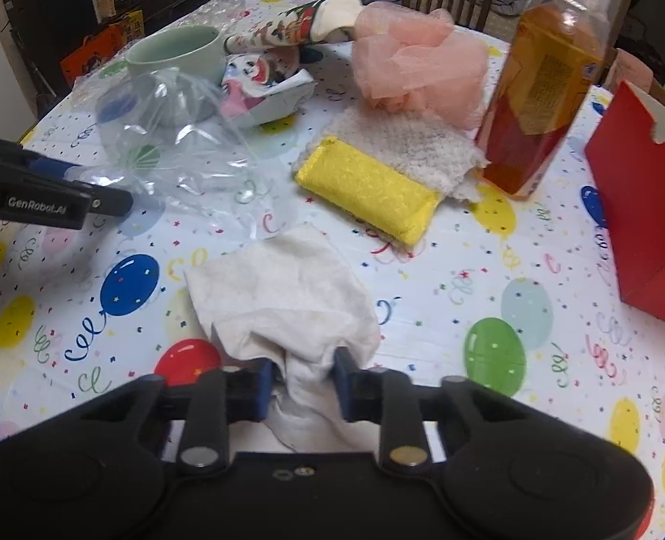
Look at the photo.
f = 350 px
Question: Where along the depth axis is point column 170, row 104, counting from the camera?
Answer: 0.219 m from the camera.

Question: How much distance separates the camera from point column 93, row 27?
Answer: 1.461 m or so.

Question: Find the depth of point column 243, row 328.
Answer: I'd estimate 0.136 m.

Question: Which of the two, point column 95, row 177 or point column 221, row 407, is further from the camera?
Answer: I'd go with point column 95, row 177.

